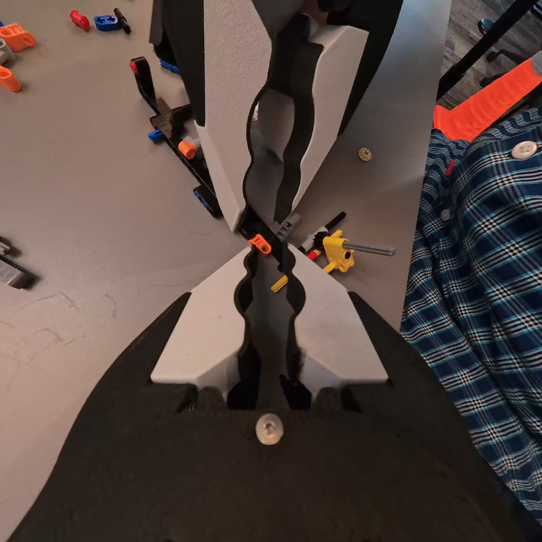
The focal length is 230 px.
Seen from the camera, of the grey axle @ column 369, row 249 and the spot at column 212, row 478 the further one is the grey axle @ column 369, row 249.
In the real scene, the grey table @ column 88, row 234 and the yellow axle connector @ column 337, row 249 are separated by 5.8 in, point to point.
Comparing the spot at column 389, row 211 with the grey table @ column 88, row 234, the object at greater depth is the spot at column 389, row 211.
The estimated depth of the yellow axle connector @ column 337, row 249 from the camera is 5.8 in.
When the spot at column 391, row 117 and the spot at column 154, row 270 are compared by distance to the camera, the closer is the spot at column 154, row 270.
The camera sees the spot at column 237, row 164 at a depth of 4.3 in.
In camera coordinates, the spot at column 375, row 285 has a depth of 7.0 in.
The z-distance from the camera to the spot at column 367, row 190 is 7.8 in.
